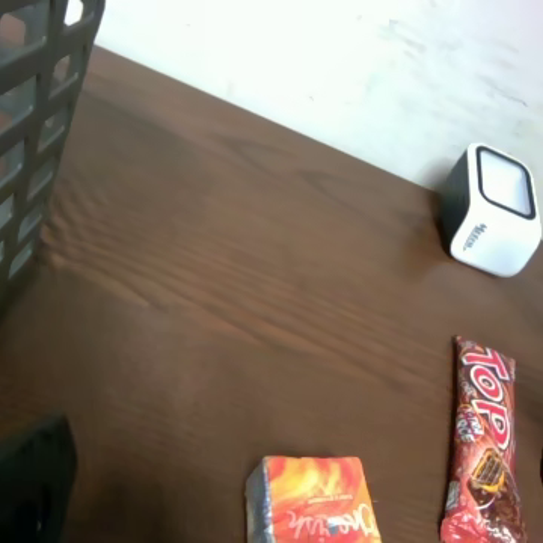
Query: Is the claim 'the white barcode scanner is not on the right side of the photo' correct?
Result: no
Query: Assuming grippers parked at each side edge of the image and the closer one picks things up, will the right gripper pick up the white barcode scanner?
Result: yes
